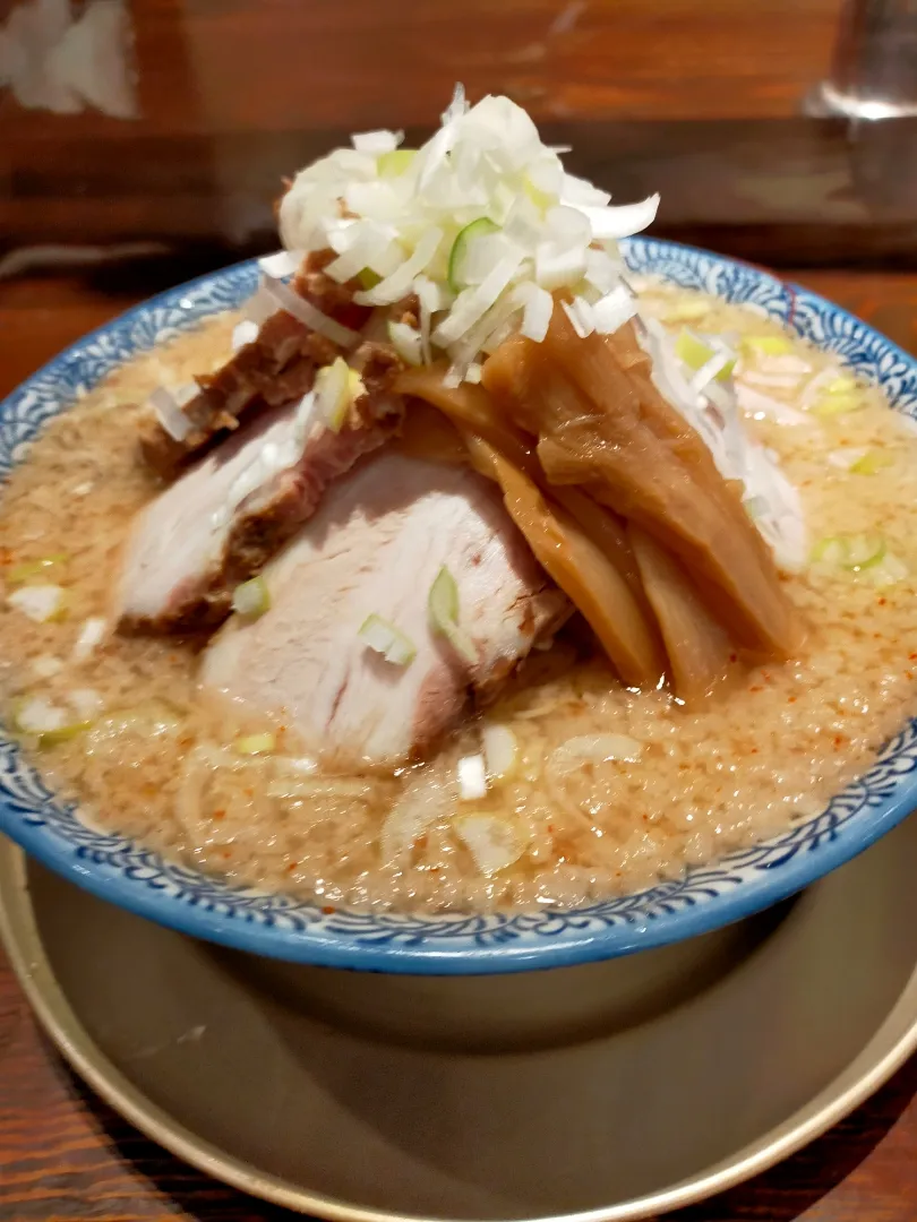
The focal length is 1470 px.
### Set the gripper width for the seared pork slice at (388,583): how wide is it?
The physical width of the seared pork slice at (388,583) comes out to 0.066 meters.

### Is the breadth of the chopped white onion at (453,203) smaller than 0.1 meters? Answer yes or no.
yes

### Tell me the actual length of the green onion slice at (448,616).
Based on the photo, the length of the green onion slice at (448,616) is estimated at 0.020 meters.

